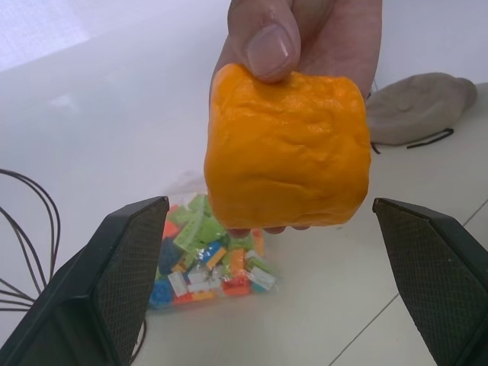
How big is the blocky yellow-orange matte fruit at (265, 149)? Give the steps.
Physical span ≈ 5.3 cm
Edge pixels: (208, 144), (370, 159)
Span in pixels = √((370 − 208)² + (159 − 144)²) = 163 px
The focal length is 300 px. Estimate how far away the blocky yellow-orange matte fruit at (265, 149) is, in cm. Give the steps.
Depth = focal length × physical span / span in pixels = 300 × 5.3 / 163 = 9.8 cm
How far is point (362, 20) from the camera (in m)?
0.133
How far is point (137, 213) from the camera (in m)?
0.080
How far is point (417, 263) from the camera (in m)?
0.081
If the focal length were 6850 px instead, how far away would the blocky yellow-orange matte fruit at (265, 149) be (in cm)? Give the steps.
Depth = focal length × physical span / span in pixels = 6850 × 5.3 / 163 = 222.7 cm
